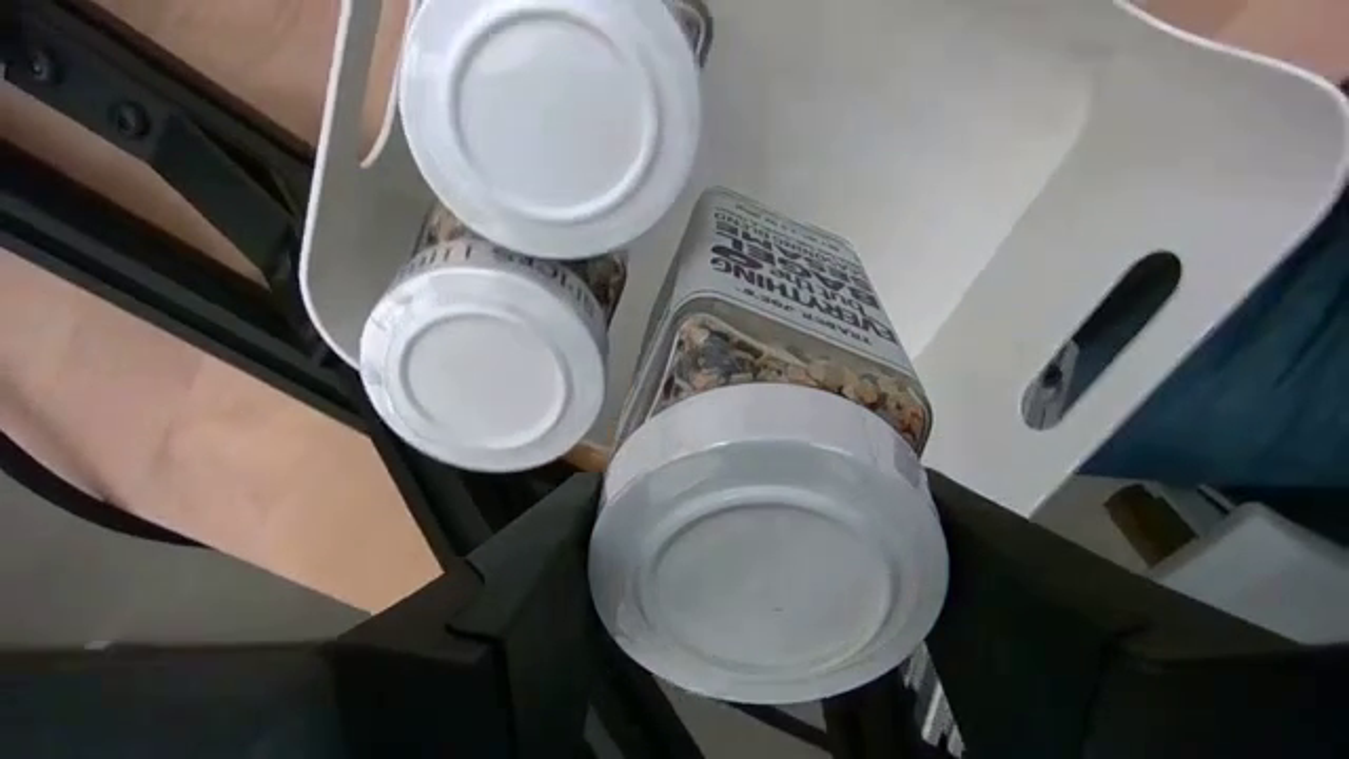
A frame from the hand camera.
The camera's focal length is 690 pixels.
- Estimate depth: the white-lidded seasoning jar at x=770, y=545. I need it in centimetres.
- 8.4 cm from the camera.
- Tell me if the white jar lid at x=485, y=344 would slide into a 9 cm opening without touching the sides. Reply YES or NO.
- YES
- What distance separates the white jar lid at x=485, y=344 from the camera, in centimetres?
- Approximately 11.7 cm.
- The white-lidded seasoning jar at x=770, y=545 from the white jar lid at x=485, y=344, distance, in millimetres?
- About 62 mm, straight-line.
